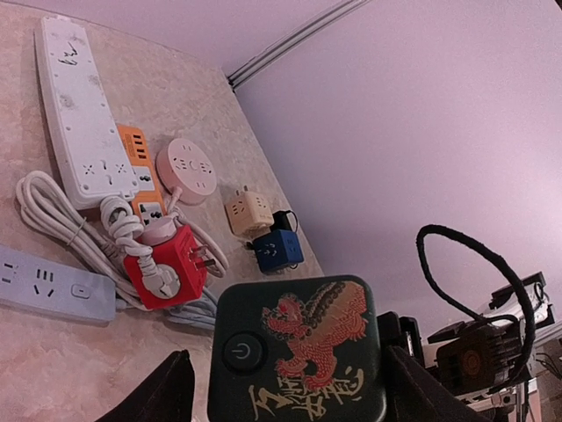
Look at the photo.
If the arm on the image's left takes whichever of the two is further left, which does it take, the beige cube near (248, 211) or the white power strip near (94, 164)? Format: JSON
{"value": "the white power strip"}
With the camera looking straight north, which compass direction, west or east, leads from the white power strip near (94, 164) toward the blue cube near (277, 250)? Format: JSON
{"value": "east"}
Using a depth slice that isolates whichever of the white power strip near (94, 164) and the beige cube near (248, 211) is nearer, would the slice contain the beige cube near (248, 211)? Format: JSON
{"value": "no"}
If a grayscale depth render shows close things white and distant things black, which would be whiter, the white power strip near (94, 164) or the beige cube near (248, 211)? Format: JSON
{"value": "the white power strip"}
